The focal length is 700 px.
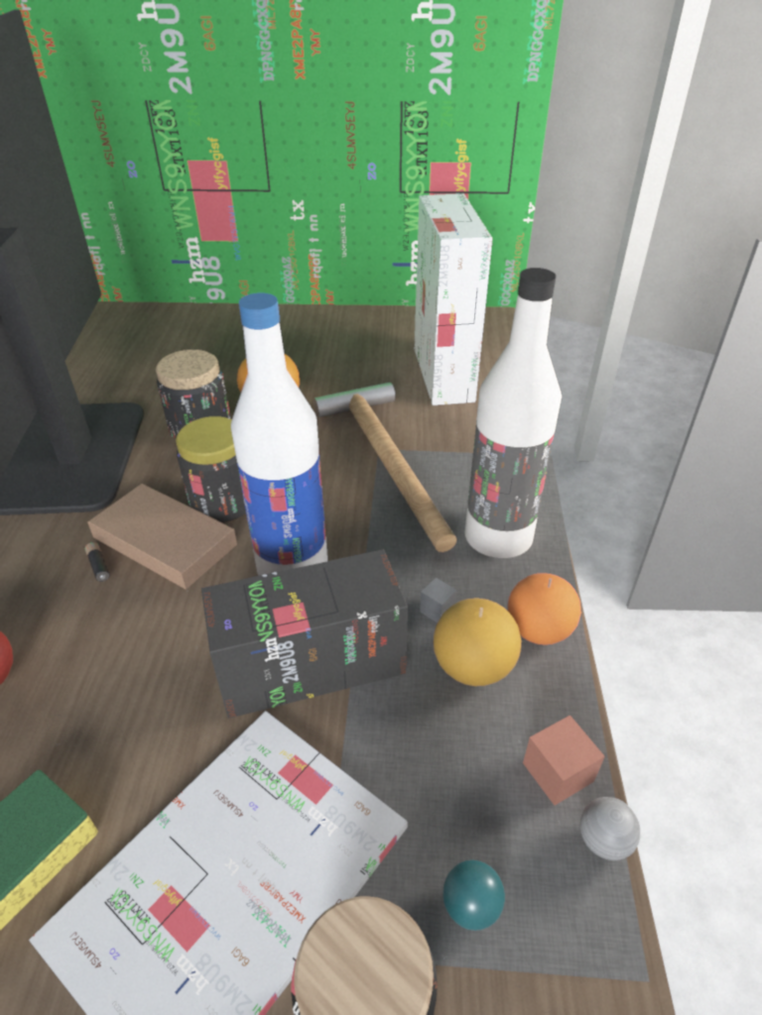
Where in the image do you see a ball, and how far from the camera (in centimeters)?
(473, 895), 46.4 centimeters

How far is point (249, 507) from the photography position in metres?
0.659

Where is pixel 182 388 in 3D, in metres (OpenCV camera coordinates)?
(-0.243, -0.146, 0.851)

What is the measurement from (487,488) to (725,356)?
2.643ft

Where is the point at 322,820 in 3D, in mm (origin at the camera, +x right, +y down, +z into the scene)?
(-44, 240, 533)

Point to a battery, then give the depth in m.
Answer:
[97,562], 0.732 m

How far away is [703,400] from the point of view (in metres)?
1.326

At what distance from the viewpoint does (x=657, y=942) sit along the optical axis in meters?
0.480

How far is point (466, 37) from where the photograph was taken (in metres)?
0.945

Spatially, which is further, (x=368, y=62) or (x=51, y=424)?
(x=368, y=62)

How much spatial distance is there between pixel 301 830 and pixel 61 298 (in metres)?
0.719

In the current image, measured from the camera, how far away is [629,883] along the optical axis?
508 mm

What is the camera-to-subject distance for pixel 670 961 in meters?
1.171

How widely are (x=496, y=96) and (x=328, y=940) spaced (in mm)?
1042

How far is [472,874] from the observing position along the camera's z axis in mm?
473

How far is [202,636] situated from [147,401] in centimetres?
44.3

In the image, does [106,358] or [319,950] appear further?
[106,358]

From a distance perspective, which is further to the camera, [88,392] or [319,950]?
[88,392]

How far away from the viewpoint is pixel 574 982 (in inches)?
18.22
